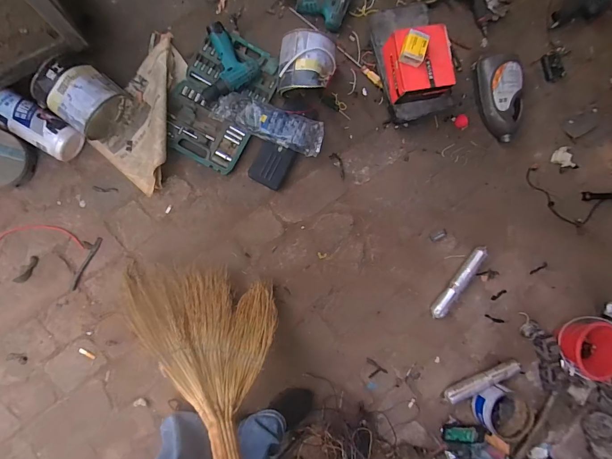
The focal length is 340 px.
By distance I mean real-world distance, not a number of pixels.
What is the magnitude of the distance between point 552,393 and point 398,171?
0.897 m

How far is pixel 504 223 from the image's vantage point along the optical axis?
3.660 ft

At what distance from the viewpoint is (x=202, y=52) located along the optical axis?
1.000m

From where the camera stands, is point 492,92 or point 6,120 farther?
point 492,92

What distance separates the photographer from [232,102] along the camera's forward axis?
96.6cm

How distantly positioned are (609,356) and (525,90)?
2.958 ft

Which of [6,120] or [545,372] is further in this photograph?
[545,372]

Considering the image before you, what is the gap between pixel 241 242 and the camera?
103.5 cm

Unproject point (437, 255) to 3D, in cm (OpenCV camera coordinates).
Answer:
(42.3, 8.4, 110.6)

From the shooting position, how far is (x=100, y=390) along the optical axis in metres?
0.967

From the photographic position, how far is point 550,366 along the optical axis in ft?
3.709

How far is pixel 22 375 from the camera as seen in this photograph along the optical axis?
0.933 metres

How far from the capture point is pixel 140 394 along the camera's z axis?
987mm

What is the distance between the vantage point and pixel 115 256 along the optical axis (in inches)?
38.73

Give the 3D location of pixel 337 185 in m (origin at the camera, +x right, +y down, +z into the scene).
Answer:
(0.099, -0.136, 1.066)

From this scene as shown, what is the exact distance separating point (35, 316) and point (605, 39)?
1948 mm

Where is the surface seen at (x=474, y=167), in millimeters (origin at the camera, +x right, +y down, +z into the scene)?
(538, -198, 1100)

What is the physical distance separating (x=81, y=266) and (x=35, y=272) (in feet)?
0.382

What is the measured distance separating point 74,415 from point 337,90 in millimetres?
1206

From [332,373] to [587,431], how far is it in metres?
0.881
